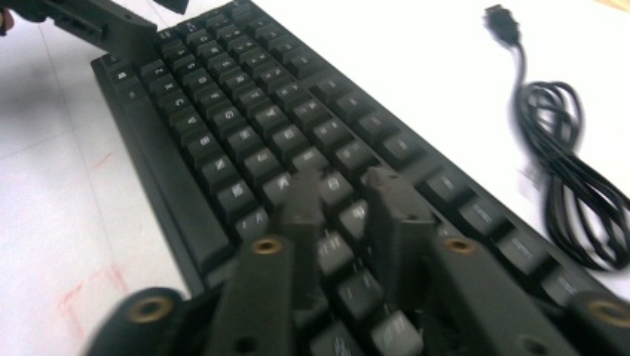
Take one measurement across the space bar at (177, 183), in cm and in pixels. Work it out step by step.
Real span ≈ 1.7 cm
Opposite edges: (159, 193), (190, 176)
Apparent span = √((190 − 159)² + (193 − 176)²) = 35 px
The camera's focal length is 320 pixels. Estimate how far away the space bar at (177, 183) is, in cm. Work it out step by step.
Depth = focal length × real span ÷ apparent span = 320 × 1.7 ÷ 35 = 15.5 cm
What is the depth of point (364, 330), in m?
0.11
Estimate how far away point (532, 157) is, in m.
0.18
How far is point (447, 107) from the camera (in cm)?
20.2
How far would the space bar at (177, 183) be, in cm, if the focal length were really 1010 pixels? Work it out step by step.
Depth = focal length × real span ÷ apparent span = 1010 × 1.7 ÷ 35 = 49.1 cm
